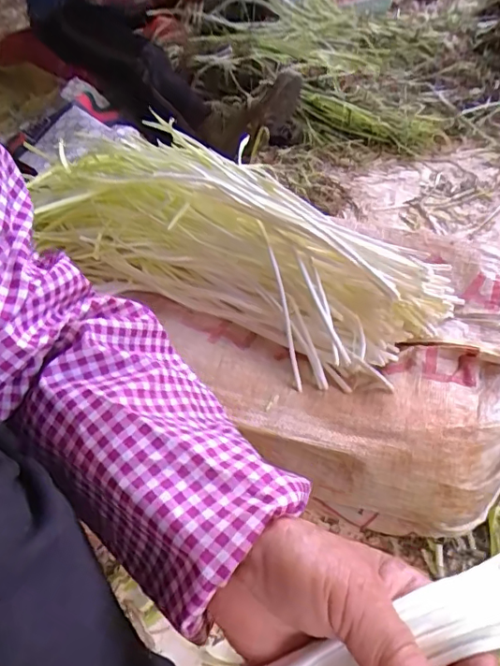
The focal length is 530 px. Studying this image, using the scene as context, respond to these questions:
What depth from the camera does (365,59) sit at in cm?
116.4

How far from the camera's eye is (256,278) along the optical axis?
0.559 m

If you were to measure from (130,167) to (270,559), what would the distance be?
0.510 metres

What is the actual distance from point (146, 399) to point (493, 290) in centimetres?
44.0

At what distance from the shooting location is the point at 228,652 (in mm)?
466

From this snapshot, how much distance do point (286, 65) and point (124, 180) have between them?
2.069 ft

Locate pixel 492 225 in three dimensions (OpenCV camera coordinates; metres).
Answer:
(0.410, -0.181, 0.893)

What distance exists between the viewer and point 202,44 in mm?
1253

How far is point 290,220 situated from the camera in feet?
1.832

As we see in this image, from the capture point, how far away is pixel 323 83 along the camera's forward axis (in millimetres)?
1085

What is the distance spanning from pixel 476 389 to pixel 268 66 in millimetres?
893

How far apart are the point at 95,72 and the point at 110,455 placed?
1.246m

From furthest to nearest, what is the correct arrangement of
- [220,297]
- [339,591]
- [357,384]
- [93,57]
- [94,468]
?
[93,57]
[220,297]
[357,384]
[94,468]
[339,591]

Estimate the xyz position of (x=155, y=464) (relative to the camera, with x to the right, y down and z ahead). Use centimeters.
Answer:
(-4.4, 6.1, 24.6)

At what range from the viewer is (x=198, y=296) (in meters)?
0.605

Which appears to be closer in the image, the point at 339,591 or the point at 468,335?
the point at 339,591

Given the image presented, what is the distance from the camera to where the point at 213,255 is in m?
0.579

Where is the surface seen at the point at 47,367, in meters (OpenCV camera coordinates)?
(-0.107, 0.018, 0.279)

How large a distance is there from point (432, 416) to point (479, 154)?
0.784 m

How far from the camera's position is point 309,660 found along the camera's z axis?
213 mm

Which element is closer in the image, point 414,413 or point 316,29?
point 414,413

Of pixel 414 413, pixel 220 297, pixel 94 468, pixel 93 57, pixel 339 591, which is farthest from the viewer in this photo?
pixel 93 57

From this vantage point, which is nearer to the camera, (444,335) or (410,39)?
(444,335)
